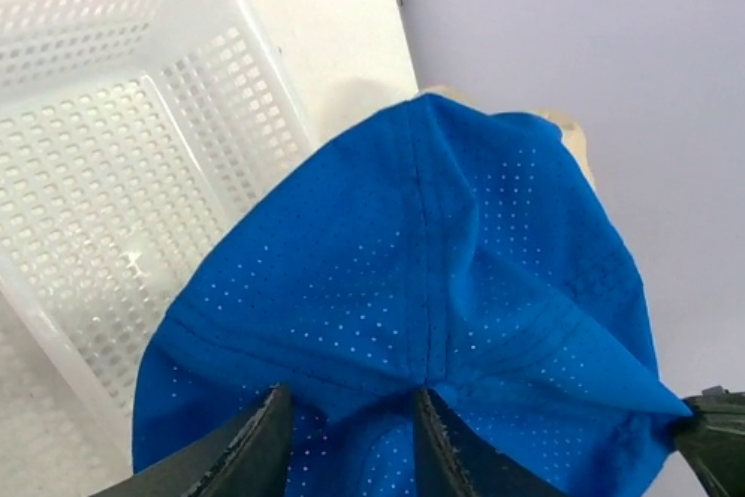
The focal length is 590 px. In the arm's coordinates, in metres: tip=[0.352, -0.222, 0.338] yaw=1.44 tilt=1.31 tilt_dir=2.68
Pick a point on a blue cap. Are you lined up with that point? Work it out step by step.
Blue cap: at (442, 250)
Spot straight below the gripper: (303, 402)
Offset right in the image ≈ 0.024 m
Offset up in the image ≈ 0.043 m
Image right, in the arm's axes = (cos(yaw), sin(yaw)) = (cos(1.44), sin(1.44)) = (0.130, 0.991)
Image up, in the arm's axes = (-sin(yaw), cos(yaw)) = (-0.991, 0.130)
Move = offset right * image right + offset up * image up = 0.024 * (0.130, 0.991) + 0.043 * (-0.991, 0.130) = (-0.039, 0.029) m
New position = tip + move = (0.352, -0.222) + (-0.039, 0.029) = (0.313, -0.193) m
Distance to move = sqrt((-0.039)^2 + 0.029^2) = 0.049 m
Lined up (within 0.02 m)? 0.049 >= 0.02, so no
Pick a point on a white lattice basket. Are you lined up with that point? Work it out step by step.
White lattice basket: at (99, 113)
Spot straight below the gripper: (303, 402)
Offset right in the image ≈ 0.048 m, after correcting for the viewing angle (in raw pixels, the point is left of the landing spot)
Offset up in the image ≈ 0.244 m
Image right, in the arm's axes = (cos(yaw), sin(yaw)) = (cos(1.44), sin(1.44)) = (0.130, 0.991)
Image up, in the arm's axes = (-sin(yaw), cos(yaw)) = (-0.991, 0.130)
Move = offset right * image right + offset up * image up = 0.048 * (0.130, 0.991) + 0.244 * (-0.991, 0.130) = (-0.236, 0.079) m
New position = tip + move = (0.352, -0.222) + (-0.236, 0.079) = (0.116, -0.143) m
Distance to move = sqrt((-0.236)^2 + 0.079^2) = 0.249 m
Lined up (within 0.02 m)? 0.249 >= 0.02, so no
